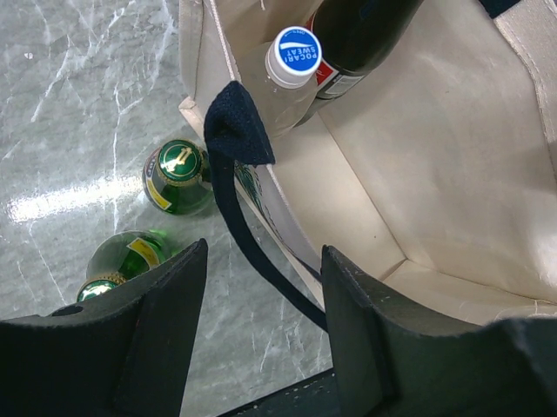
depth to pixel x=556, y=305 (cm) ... 26.0
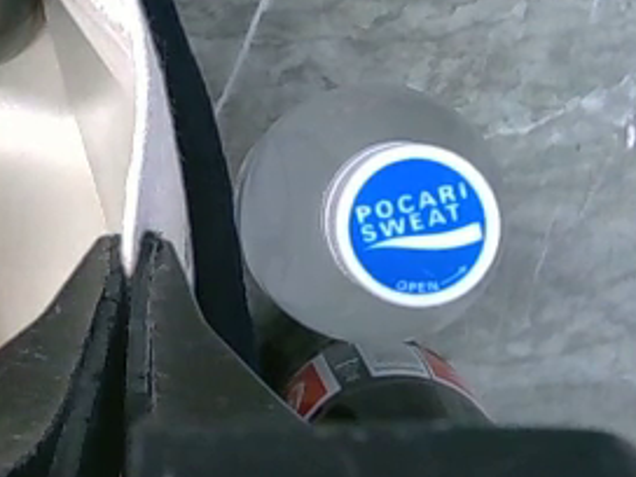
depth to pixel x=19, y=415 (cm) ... 7.8
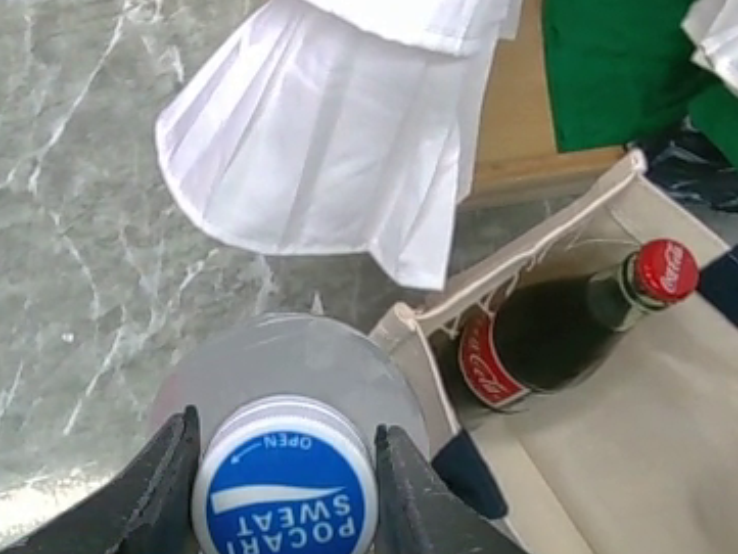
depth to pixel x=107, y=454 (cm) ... 52.0
